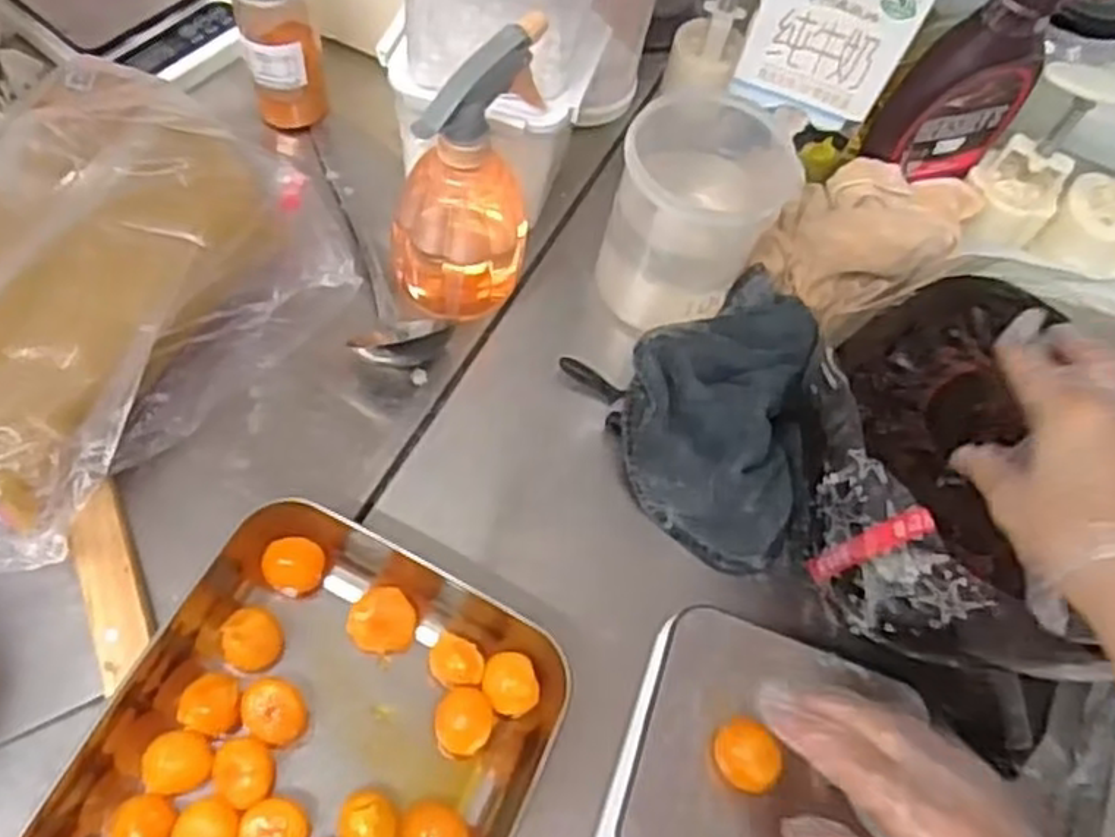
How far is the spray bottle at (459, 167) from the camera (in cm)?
56.3
